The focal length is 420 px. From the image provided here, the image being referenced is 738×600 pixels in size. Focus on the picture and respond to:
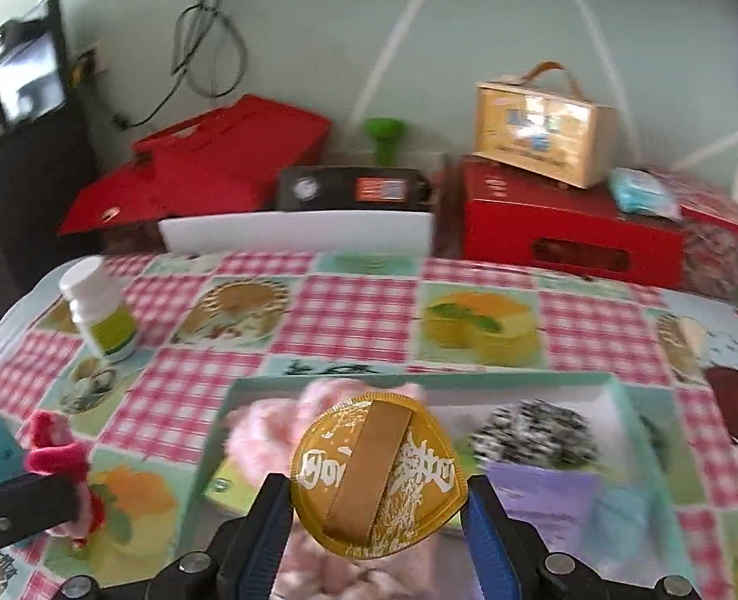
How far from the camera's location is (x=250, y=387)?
28.5 cm

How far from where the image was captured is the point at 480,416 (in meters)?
0.277

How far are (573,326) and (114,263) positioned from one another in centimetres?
59.8

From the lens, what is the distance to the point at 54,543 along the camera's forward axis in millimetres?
199

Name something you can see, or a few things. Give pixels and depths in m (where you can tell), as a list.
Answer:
- ribbon strap (376, 482): 0.101 m
- hair ties (53, 451)
- black-and-white scrunchie (535, 438): 0.200 m

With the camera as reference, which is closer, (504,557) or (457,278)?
(504,557)

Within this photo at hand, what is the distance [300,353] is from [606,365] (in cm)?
26.5

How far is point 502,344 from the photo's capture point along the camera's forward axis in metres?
0.341

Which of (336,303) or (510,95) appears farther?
(510,95)

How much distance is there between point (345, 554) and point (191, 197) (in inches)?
22.29

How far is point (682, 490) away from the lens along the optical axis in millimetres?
206

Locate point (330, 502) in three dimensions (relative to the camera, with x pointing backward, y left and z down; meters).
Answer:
(-0.100, 0.011, 0.053)

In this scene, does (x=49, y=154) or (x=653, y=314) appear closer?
(x=653, y=314)

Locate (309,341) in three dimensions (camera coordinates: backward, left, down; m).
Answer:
(-0.360, 0.052, 0.036)

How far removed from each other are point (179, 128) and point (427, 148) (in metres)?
0.457

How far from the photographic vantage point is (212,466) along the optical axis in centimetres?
23.3

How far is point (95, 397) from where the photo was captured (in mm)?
323

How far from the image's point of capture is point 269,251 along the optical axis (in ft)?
1.630
